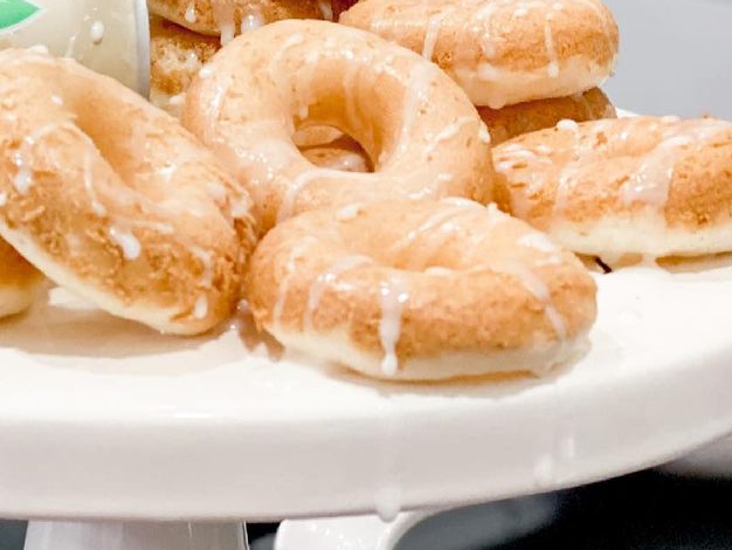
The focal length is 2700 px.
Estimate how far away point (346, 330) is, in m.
0.556
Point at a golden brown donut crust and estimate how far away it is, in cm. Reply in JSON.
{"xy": [427, 308], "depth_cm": 55.3}
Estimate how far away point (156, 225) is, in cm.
57.4
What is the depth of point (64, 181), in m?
0.570
